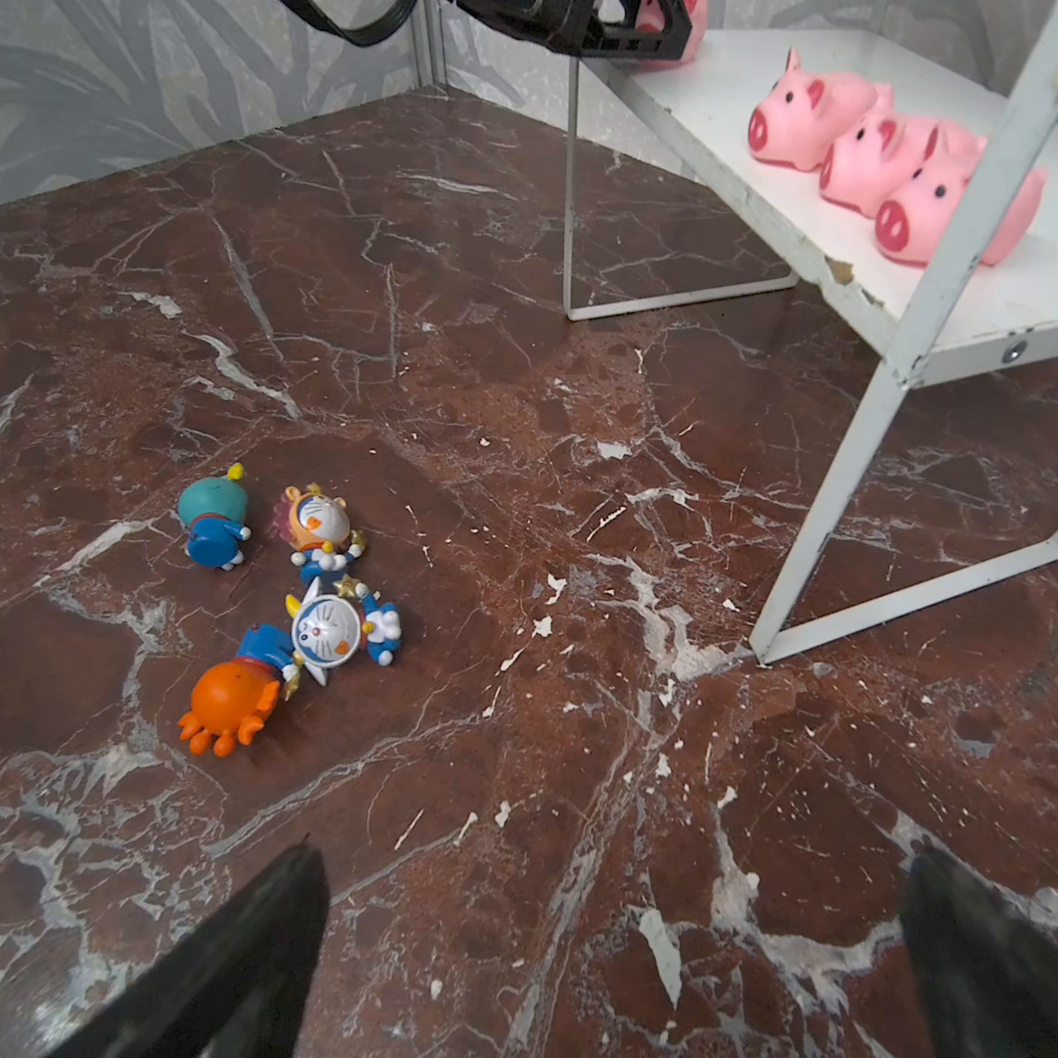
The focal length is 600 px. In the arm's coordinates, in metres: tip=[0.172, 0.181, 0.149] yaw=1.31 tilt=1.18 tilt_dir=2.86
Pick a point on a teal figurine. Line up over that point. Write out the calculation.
Teal figurine: at (212, 501)
Going straight down, the gripper lands at: (578, 989)
Offset right in the picture ≈ -0.182 m
Offset up in the picture ≈ 0.178 m
Picture right, in the arm's axes = (cos(yaw), sin(yaw)) = (cos(1.31), sin(1.31)) = (0.258, 0.966)
Picture up, in the arm's axes = (-sin(yaw), cos(yaw)) = (-0.966, 0.258)
Move = offset right · picture right + offset up · picture up = -0.182 · (0.258, 0.966) + 0.178 · (-0.966, 0.258) = (-0.219, -0.130) m
Goal = tip + move = (0.172, 0.181) + (-0.219, -0.130) = (-0.047, 0.051) m
Length of the move = √((-0.219)² + (-0.130)²) = 0.255 m
Lined up before the move (within 0.02 m)? 0.255 ≥ 0.02, so no
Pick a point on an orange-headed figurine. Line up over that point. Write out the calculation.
Orange-headed figurine: at (236, 692)
Going straight down, the gripper lands at: (578, 989)
Offset right in the picture ≈ -0.136 m
Offset up in the picture ≈ 0.086 m
Picture right, in the arm's axes = (cos(yaw), sin(yaw)) = (cos(1.31), sin(1.31)) = (0.258, 0.966)
Picture up, in the arm's axes = (-sin(yaw), cos(yaw)) = (-0.966, 0.258)
Move = offset right · picture right + offset up · picture up = -0.136 · (0.258, 0.966) + 0.086 · (-0.966, 0.258) = (-0.118, -0.109) m
Goal = tip + move = (0.172, 0.181) + (-0.118, -0.109) = (0.054, 0.072) m
Length of the move = √((-0.118)² + (-0.109)²) = 0.161 m
Lined up before the move (within 0.02 m)? 0.161 ≥ 0.02, so no
